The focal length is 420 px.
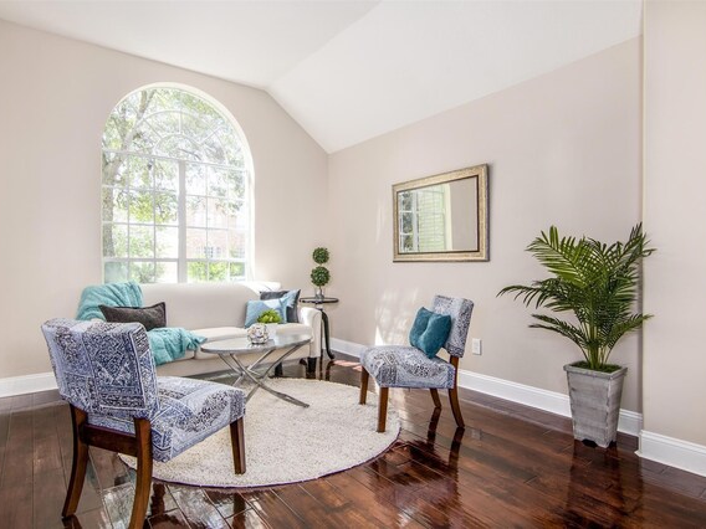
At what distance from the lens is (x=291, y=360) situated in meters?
4.50

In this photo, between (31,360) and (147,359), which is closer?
(147,359)

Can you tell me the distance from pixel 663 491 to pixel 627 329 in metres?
0.84

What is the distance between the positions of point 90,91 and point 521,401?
469 centimetres

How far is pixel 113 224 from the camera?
415 cm

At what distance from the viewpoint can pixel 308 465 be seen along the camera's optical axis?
2.26 metres

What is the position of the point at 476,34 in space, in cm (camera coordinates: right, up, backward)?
(94, 176, -325)

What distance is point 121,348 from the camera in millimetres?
1577

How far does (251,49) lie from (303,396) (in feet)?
10.7

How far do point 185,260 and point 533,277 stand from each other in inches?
136

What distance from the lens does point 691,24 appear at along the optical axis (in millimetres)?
2335

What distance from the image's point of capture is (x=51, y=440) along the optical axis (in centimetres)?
261

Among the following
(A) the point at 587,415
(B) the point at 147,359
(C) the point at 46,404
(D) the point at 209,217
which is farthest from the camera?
(D) the point at 209,217

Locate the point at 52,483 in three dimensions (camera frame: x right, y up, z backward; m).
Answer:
(-1.51, -1.10, -2.09)

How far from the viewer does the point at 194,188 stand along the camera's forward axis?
4663 millimetres

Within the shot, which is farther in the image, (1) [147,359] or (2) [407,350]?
(2) [407,350]

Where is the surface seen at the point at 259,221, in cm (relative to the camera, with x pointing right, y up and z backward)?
(-112, 51, -500)

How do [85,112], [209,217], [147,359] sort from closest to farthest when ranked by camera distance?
[147,359] → [85,112] → [209,217]

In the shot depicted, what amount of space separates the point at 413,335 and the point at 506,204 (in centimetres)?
134

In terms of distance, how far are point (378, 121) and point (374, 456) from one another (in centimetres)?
345

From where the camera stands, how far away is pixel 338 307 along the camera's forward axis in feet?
17.6

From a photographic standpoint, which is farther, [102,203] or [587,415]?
[102,203]

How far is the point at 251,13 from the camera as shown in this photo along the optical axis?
11.4ft
